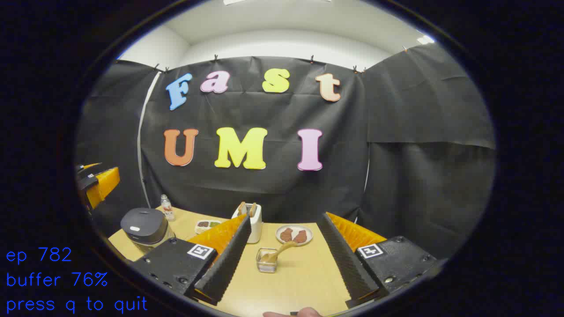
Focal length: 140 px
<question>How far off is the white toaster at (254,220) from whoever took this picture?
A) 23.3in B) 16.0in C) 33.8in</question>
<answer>A</answer>
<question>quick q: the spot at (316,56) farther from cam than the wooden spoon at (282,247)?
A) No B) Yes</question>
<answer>B</answer>
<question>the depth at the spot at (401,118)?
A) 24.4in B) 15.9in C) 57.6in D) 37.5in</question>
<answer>A</answer>
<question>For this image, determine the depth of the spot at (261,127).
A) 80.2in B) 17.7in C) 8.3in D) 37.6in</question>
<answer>D</answer>
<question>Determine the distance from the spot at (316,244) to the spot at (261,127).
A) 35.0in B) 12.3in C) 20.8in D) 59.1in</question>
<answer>A</answer>
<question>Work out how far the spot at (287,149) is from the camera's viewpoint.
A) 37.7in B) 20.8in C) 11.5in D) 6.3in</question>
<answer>A</answer>
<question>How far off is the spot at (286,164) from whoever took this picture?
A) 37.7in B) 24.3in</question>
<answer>A</answer>
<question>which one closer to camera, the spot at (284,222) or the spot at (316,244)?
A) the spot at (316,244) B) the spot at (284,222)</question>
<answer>A</answer>
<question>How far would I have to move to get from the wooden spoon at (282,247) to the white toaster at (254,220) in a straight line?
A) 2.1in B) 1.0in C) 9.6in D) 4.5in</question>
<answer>C</answer>
